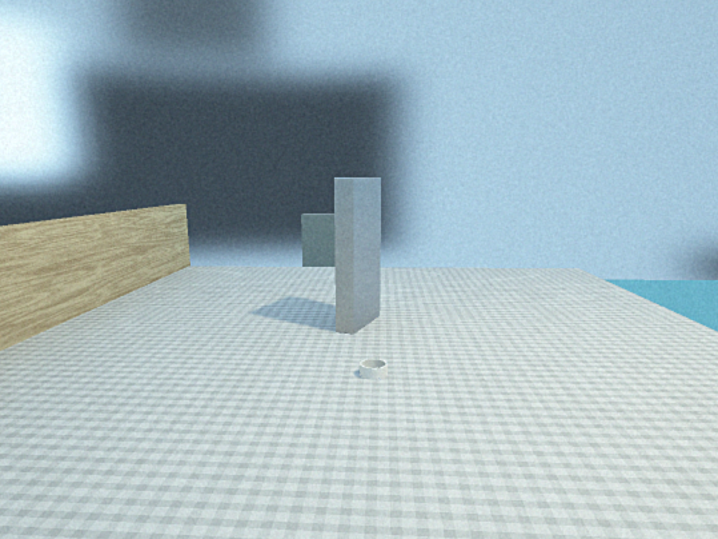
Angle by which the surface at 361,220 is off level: 90°
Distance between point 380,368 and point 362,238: 25.0 cm
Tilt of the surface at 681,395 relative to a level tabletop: 0°
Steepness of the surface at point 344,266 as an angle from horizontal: 90°
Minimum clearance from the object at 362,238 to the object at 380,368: 14.7 cm
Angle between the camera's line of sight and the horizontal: 10°
